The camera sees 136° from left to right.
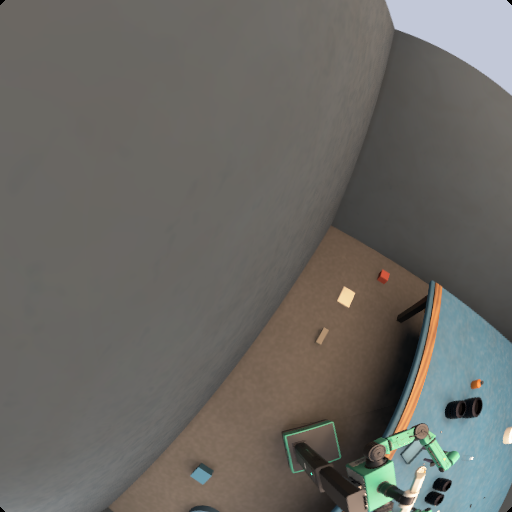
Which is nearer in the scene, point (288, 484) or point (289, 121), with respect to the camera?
point (289, 121)

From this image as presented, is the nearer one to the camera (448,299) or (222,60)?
(222,60)

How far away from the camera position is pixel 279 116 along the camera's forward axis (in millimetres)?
361

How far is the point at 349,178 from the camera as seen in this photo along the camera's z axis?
7.127 feet

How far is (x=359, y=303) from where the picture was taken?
2.267m

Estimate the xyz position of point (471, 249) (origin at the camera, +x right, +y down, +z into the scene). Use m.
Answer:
(2.566, -0.077, 1.656)

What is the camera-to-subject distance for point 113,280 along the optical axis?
0.231 m

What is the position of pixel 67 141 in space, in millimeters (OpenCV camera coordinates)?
(-152, -92, 109)

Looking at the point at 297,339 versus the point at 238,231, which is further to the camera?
the point at 297,339

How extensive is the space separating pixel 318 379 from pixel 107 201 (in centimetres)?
218.6

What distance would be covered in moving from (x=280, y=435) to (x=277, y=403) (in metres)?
0.331

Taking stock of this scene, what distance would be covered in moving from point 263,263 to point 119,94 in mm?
717

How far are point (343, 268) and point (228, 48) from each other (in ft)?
8.665

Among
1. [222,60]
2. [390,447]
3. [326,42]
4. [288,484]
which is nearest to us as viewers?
[222,60]

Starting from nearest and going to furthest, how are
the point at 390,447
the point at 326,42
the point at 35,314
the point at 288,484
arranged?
the point at 35,314 < the point at 326,42 < the point at 390,447 < the point at 288,484

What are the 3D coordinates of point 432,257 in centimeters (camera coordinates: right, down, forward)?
(227.5, 1.9, 213.5)

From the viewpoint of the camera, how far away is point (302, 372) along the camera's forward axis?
1844mm

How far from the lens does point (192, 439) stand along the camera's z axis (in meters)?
1.418

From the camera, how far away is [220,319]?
70.1 centimetres

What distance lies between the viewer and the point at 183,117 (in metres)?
0.199

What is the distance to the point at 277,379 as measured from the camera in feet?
5.923

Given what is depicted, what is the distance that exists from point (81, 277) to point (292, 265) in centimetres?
139.6

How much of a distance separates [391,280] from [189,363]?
2695mm
